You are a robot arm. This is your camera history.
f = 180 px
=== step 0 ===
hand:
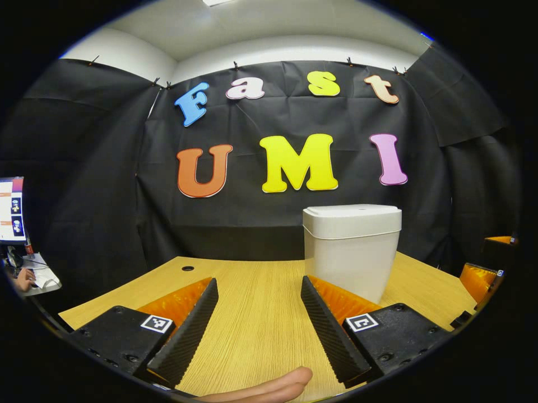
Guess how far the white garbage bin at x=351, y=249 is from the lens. 0.264 m.
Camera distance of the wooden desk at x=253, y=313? 0.336 m.
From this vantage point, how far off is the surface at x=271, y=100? 0.781 m.
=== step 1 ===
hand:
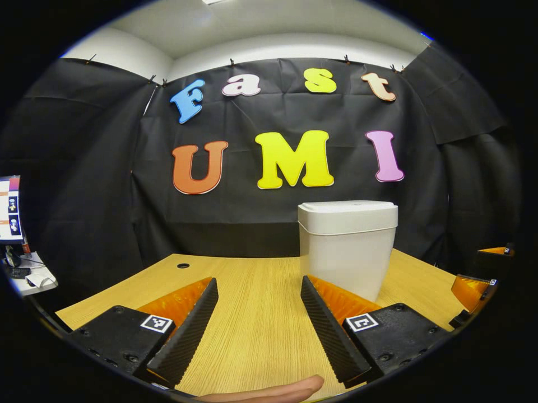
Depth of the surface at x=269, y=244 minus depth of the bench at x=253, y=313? 0.367 m.
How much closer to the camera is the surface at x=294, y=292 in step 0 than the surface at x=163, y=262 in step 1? 0.154 m.
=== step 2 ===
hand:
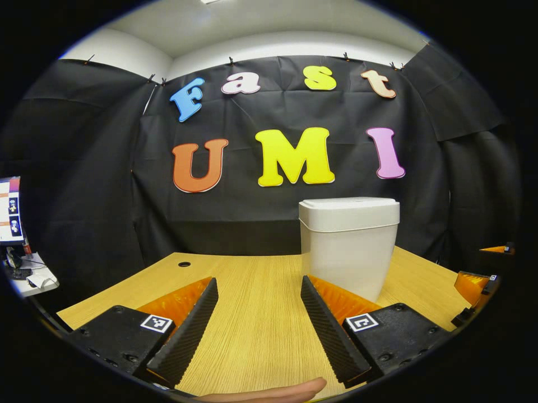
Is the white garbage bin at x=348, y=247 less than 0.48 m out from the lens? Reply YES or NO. YES.
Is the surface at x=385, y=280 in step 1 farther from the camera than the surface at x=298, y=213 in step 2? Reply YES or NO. NO.
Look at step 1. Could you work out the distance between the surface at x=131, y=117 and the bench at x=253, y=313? 1.145 m.
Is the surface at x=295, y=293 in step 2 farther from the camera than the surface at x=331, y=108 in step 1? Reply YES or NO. NO.
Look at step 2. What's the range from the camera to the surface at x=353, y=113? 0.738 m.
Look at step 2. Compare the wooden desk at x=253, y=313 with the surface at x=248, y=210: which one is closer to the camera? The wooden desk at x=253, y=313.
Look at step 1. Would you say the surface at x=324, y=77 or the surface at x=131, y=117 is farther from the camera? The surface at x=324, y=77.
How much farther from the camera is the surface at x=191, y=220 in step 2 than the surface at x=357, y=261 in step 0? 0.464 m.
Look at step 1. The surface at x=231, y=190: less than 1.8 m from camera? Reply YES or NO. YES.
